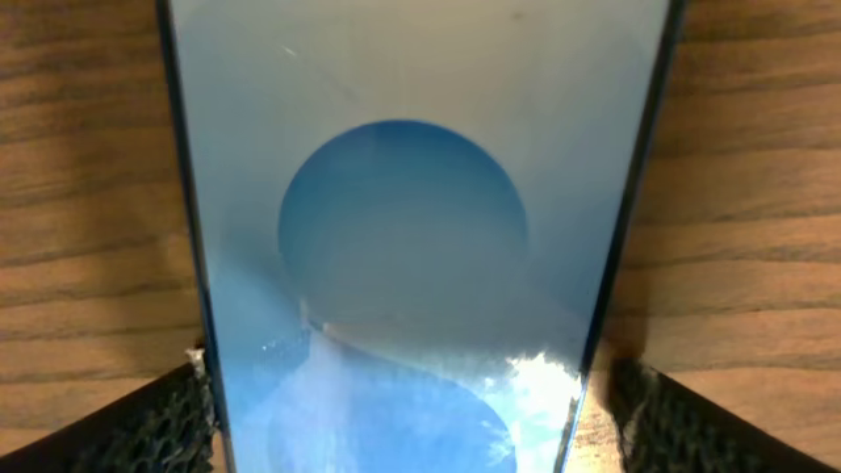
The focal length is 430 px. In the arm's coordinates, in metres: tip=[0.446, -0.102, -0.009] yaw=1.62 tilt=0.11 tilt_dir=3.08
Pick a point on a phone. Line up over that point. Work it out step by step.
Phone: at (413, 133)
Going straight down, the gripper lands at: (419, 387)
Offset right in the picture ≈ -0.001 m
Offset up in the picture ≈ 0.055 m
Picture right, in the arm's axes = (cos(yaw), sin(yaw)) = (cos(1.62), sin(1.62)) = (-0.049, 0.999)
Picture up, in the arm's axes = (-sin(yaw), cos(yaw)) = (-0.999, -0.049)
Move = offset right × picture right + offset up × picture up = -0.001 × (-0.049, 0.999) + 0.055 × (-0.999, -0.049) = (-0.055, -0.004) m
Target = tip + move = (0.446, -0.102) + (-0.055, -0.004) = (0.391, -0.106) m
Distance to move = √((-0.055)² + (-0.004)²) = 0.055 m
Lined up to begin with (within 0.02 m)? 0.055 ≥ 0.02, so no
